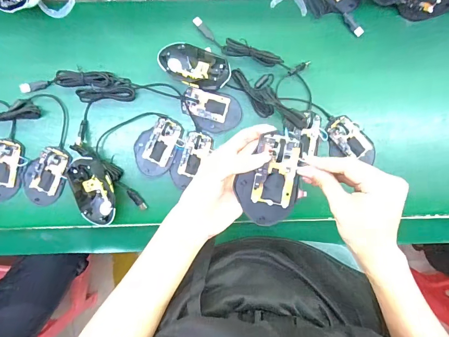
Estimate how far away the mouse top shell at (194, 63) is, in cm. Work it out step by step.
Endpoints: (158, 52), (229, 79)
Actual size ≈ 13.0 cm
Apparent size = √((229 − 158)² + (79 − 52)²) = 76 px
Focal length ≈ 300 px
Distance from the camera = focal length × actual size / apparent size = 300 × 13.0 / 76 = 51.3 cm
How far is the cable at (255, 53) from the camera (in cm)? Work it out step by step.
Endpoints: (191, 22), (305, 68)
Actual size ≈ 21.4 cm
Apparent size = √((305 − 191)² + (68 − 22)²) = 123 px
Distance from the camera = focal length × actual size / apparent size = 300 × 21.4 / 123 = 52.2 cm
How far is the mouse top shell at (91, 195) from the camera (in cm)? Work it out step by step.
Endpoints: (81, 156), (107, 225)
Actual size ≈ 13.0 cm
Apparent size = √((107 − 81)² + (225 − 156)²) = 74 px
Distance from the camera = focal length × actual size / apparent size = 300 × 13.0 / 74 = 52.7 cm
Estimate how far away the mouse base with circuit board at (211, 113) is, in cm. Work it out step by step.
Endpoints: (181, 106), (241, 118)
Actual size ≈ 11.1 cm
Apparent size = √((241 − 181)² + (118 − 106)²) = 61 px
Distance from the camera = focal length × actual size / apparent size = 300 × 11.1 / 61 = 54.6 cm
